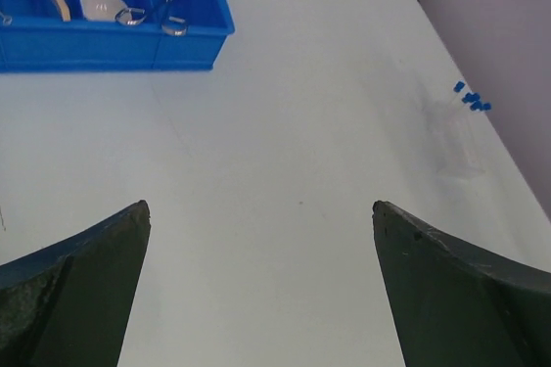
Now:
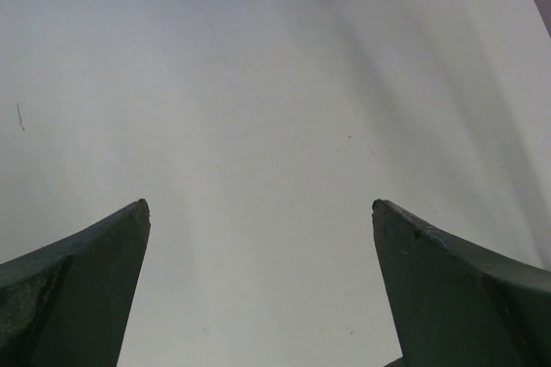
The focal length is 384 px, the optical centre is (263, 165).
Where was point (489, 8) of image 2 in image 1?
[416, 74]
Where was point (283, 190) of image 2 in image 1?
[243, 258]
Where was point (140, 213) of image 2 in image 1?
on the gripper
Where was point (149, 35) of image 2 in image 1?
[115, 133]
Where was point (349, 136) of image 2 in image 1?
[301, 202]
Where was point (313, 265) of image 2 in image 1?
[276, 325]
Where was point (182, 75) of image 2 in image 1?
[146, 165]
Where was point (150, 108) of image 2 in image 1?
[119, 197]
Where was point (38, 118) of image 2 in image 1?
[18, 218]
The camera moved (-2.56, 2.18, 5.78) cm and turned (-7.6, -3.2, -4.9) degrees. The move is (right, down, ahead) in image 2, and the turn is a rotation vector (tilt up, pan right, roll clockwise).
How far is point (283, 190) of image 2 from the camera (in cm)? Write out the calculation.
Same point in image 1: (243, 258)
Lens distortion: small
With the camera's turn undone = (243, 258) rotated by (7.6, 3.2, 4.9) degrees = (259, 204)
Shift in x = 259 - 283 = -24 px
Pixels from centre = 259 - 263 = -4 px
Depth = (focal length * move right - pixels from centre * move ahead) / shift = (384 * (-2.56) - (-4) * 5.78) / (-24) = (-983.04 - (-23.12)) / (-24) = -959.92 / (-24) = 40.0 cm
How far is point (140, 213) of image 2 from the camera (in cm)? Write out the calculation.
Same point in image 1: it moves with the camera, so can't triangulate
Depth ~ 14.1 cm
